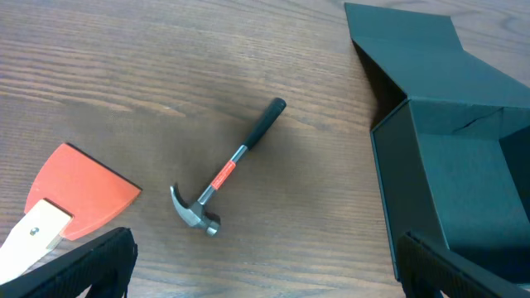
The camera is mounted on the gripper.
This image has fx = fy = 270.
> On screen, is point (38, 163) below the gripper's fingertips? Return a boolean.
false
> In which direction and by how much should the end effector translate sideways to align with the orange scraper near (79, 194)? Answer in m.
left: 0.182 metres
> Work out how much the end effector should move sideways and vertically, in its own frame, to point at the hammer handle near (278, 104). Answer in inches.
right: 0.6 inches, down: 1.1 inches
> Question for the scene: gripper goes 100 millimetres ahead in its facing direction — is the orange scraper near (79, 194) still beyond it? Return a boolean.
true
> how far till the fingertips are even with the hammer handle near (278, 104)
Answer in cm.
approx. 25.9 centimetres
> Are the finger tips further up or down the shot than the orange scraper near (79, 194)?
down
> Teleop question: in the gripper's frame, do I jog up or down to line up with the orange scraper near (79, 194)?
down
